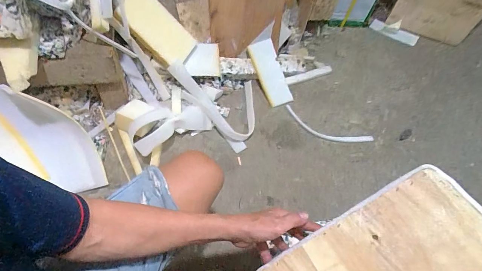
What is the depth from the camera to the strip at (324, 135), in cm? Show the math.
Edges: (285, 107), (373, 141)
Physical size across the view ≈ 31.3 cm
Apparent size = √((373 - 285)² + (141 - 107)²) = 94 px
Focal length ≈ 290 px
Depth = focal length × physical size / apparent size = 290 × 31.3 / 94 = 96.6 cm
